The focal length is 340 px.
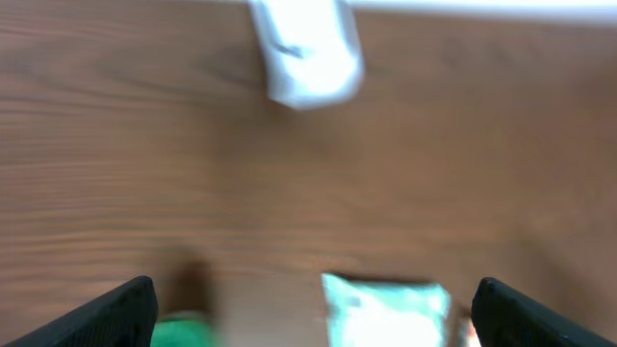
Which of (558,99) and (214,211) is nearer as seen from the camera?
(214,211)

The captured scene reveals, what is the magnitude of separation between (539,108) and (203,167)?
48.6 cm

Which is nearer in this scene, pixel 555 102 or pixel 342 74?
pixel 342 74

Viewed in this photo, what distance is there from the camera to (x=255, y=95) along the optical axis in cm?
39.6

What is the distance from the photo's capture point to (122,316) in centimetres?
8.3

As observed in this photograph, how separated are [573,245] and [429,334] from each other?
26.2cm

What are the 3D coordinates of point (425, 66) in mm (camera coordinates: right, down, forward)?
(163, -149, 466)

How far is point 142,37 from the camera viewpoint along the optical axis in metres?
0.39

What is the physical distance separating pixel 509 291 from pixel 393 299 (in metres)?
0.28

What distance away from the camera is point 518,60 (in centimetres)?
51.2

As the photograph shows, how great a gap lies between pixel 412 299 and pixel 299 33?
0.30m

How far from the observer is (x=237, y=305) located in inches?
12.88

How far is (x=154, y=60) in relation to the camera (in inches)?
14.99

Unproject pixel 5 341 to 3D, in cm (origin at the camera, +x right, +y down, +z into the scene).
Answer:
(-25.5, 14.1, 28.0)

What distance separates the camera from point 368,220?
383 mm

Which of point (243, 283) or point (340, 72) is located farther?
point (340, 72)

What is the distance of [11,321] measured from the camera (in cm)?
28.4

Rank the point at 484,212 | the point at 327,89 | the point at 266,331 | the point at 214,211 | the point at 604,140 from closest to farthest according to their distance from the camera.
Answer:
the point at 266,331, the point at 214,211, the point at 327,89, the point at 484,212, the point at 604,140

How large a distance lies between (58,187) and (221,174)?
0.15 meters

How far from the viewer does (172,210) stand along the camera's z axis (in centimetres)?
33.9

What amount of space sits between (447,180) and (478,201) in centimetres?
4.8

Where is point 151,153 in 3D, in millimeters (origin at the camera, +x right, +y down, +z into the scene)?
(-164, -20, 350)

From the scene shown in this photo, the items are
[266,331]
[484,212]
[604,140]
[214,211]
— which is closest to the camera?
[266,331]
